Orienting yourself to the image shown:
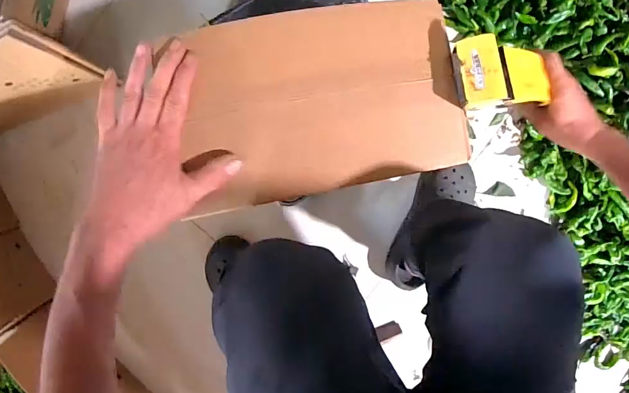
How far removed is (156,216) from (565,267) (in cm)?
32.7

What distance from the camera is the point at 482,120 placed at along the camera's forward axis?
2.317ft

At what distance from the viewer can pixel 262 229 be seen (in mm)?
720

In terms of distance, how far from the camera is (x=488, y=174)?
72.1 cm

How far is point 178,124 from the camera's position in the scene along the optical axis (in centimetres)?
32.6

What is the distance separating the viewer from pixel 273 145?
343 millimetres

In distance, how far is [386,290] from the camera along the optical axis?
2.460 ft

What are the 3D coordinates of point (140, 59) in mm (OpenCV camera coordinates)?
(-167, -119, 320)

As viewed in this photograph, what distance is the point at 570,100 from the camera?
1.183 ft

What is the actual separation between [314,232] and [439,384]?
1.462 feet

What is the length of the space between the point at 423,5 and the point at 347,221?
46.1cm

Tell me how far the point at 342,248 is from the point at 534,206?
0.410 metres

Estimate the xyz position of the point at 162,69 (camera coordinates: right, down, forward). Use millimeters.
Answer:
(-143, -109, 323)

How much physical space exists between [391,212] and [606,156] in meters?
0.432

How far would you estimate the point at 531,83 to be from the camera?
0.350 metres

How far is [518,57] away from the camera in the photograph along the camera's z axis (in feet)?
1.115

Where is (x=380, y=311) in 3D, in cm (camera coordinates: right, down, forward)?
(12.3, 22.9, 75.0)

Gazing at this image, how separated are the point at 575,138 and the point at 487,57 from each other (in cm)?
16.7
